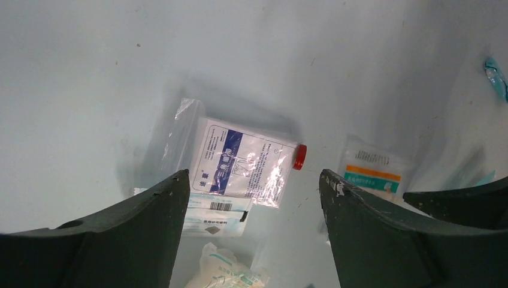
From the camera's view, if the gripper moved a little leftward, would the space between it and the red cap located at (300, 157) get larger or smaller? larger
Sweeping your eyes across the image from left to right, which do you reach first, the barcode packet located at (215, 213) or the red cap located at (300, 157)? the barcode packet
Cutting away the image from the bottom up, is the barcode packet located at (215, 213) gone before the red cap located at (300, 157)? yes
